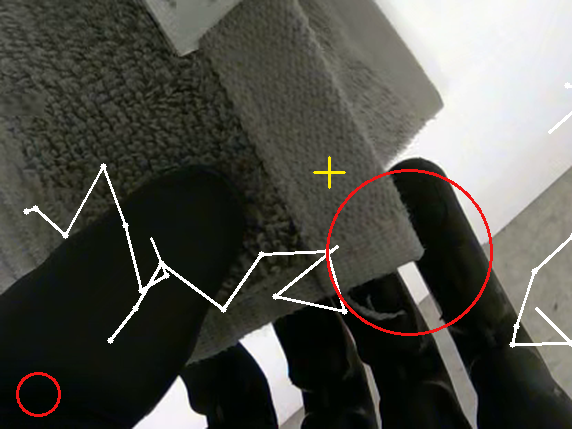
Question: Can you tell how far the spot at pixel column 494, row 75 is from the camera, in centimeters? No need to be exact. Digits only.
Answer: 38

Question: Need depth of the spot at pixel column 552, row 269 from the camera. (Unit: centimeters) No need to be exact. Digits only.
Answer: 62

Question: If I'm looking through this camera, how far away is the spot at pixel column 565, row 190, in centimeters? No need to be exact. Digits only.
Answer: 62

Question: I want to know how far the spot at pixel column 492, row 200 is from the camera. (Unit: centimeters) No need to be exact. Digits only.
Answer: 57

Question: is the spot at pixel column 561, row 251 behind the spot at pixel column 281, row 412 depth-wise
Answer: No

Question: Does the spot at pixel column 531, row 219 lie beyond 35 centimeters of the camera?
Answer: Yes

